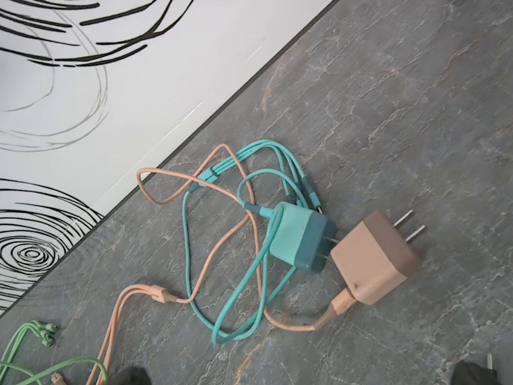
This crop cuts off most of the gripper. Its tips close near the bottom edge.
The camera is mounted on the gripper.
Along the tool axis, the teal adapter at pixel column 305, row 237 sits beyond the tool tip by 139 millimetres.
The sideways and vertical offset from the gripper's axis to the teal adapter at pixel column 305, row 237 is 7 millimetres right and 46 millimetres down.
